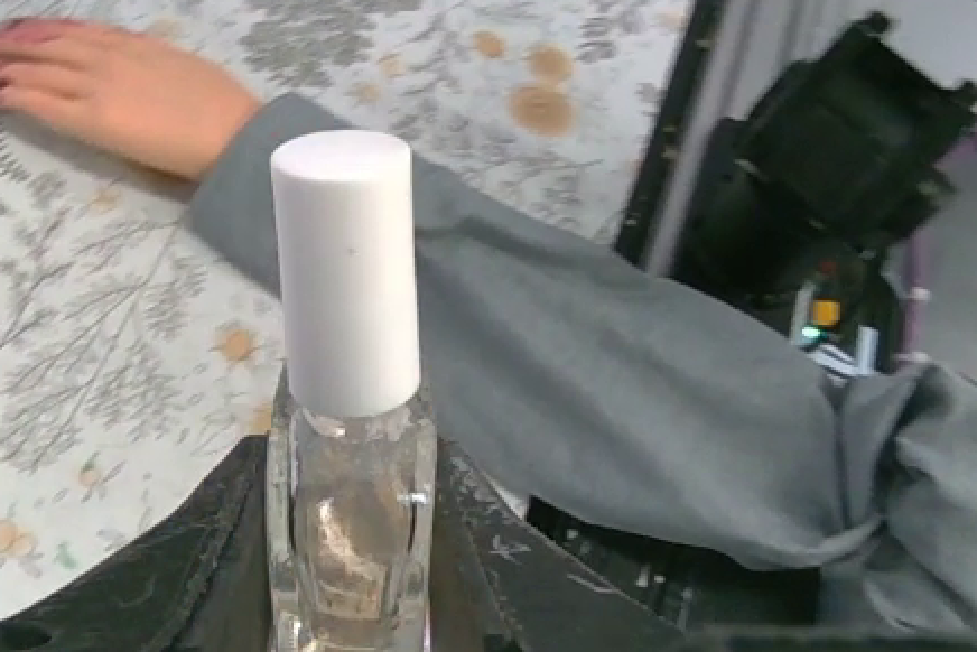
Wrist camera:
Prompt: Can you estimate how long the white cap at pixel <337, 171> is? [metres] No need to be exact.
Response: 0.03 metres

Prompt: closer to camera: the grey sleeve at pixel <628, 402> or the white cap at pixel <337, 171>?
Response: the white cap

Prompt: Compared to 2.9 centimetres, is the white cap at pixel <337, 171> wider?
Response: no

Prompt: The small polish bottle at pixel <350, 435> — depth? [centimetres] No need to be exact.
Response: 11 centimetres

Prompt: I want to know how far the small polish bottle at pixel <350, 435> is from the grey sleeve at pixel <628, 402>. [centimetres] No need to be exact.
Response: 33 centimetres

